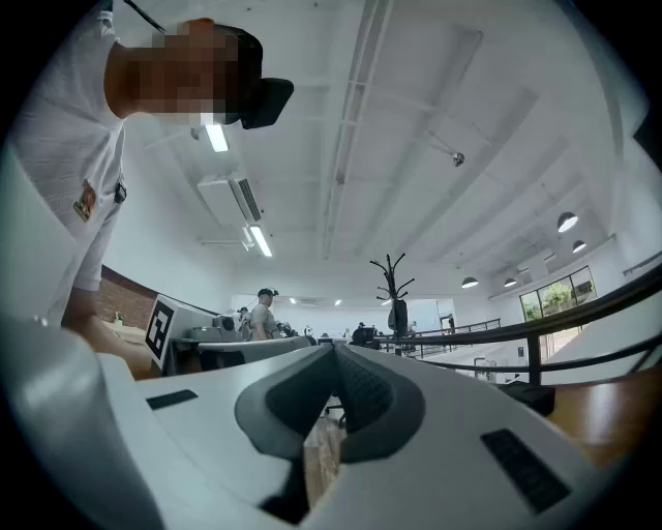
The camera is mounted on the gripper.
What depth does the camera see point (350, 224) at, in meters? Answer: ~4.463 m.
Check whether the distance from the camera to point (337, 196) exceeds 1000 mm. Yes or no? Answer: Yes.
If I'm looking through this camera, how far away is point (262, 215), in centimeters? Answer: ~383.5 cm.
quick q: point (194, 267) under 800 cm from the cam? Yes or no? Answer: Yes.
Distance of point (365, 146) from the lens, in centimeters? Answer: ~248.2 cm.
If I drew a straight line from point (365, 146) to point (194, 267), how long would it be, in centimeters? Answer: ~497.4 cm.
